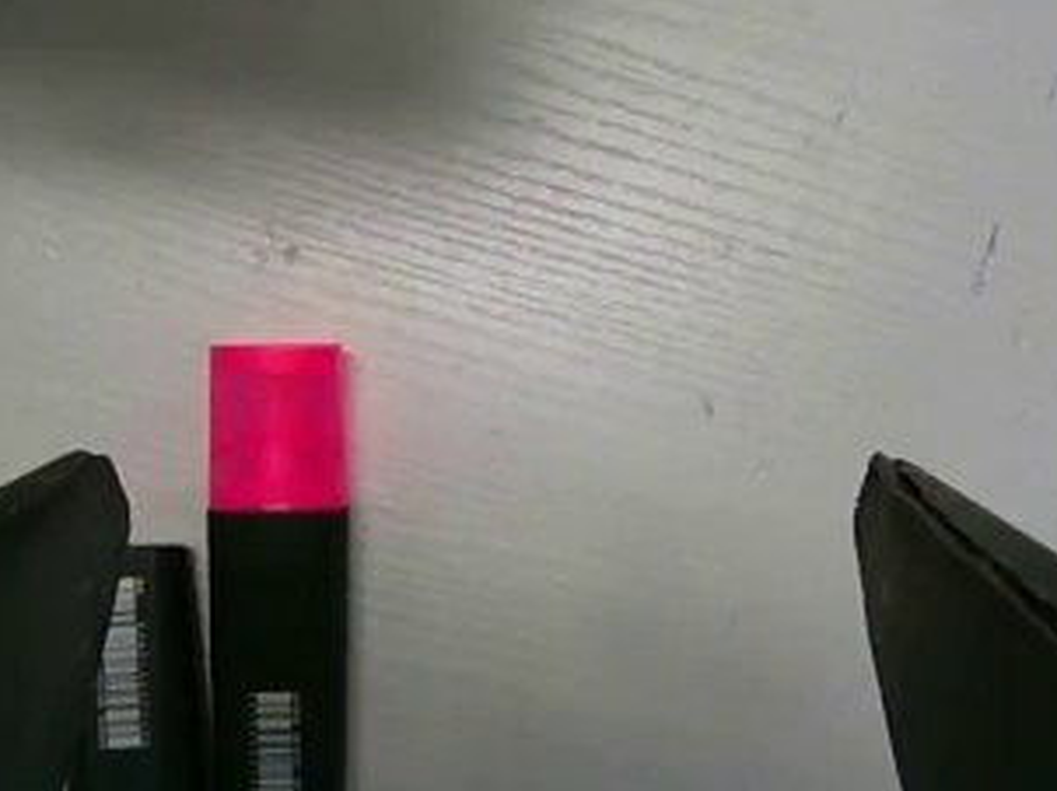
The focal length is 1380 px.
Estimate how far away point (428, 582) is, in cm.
27.6
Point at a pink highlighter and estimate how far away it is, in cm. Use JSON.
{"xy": [278, 617], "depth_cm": 26.3}
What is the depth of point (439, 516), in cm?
27.7
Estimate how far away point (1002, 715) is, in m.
0.106
